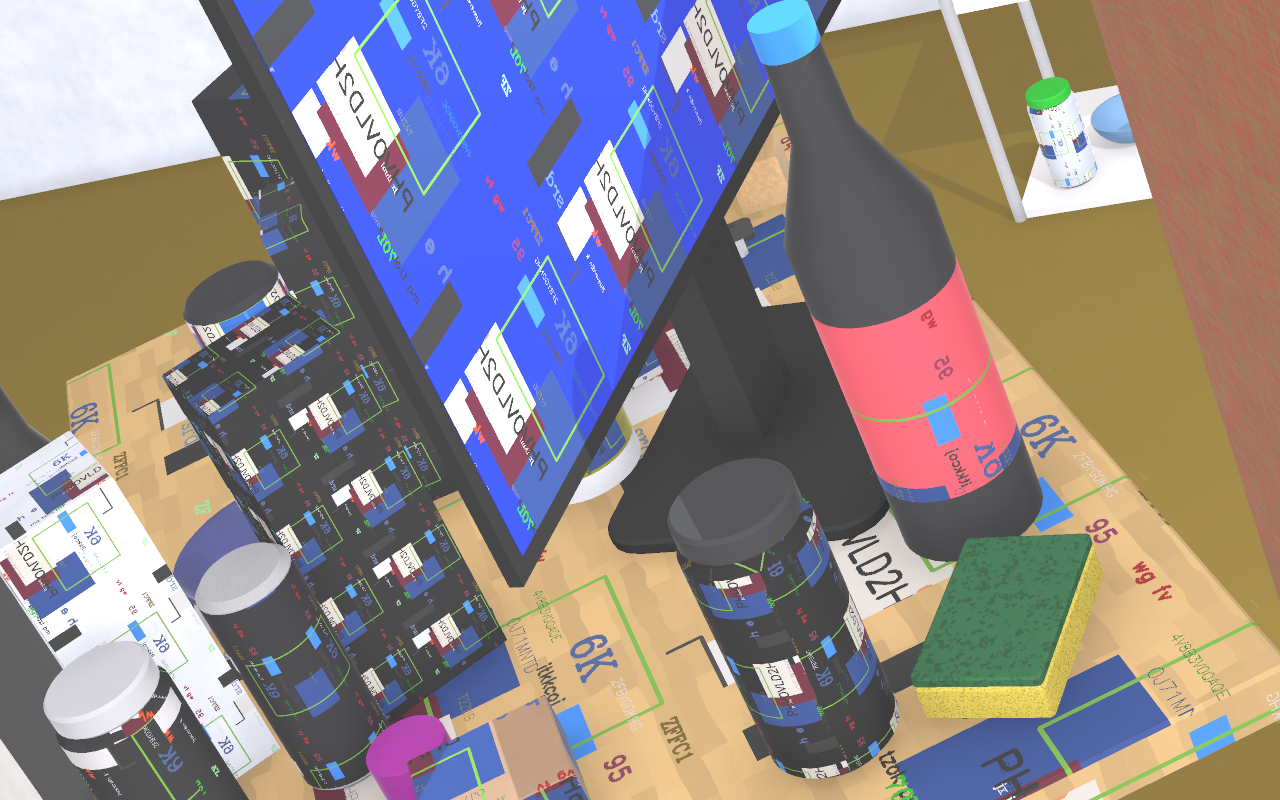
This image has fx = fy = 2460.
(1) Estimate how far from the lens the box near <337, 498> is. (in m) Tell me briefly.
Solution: The depth of the box near <337, 498> is 1.26 m.
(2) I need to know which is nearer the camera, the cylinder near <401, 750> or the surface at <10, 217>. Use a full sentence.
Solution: Between the surface at <10, 217> and the cylinder near <401, 750>, the nearer to the camera turns out to be the cylinder near <401, 750>.
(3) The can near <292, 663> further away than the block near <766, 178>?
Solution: no
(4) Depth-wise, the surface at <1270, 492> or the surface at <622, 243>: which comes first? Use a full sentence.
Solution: Of the two, the surface at <1270, 492> and the surface at <622, 243>, the one nearest the camera is the surface at <622, 243>.
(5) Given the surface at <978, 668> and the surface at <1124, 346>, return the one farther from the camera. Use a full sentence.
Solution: In terms of distance to the camera, between the surface at <978, 668> and the surface at <1124, 346> the larger belongs to the surface at <1124, 346>.
